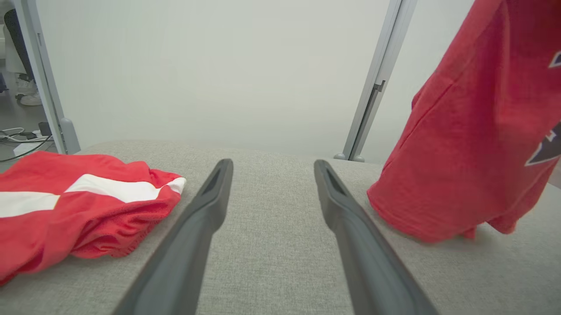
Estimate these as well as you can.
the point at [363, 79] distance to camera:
643mm.
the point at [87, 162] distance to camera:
267mm.
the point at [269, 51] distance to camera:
610mm.
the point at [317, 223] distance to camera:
265mm.
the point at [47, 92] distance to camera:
678mm.
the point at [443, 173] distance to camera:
210mm.
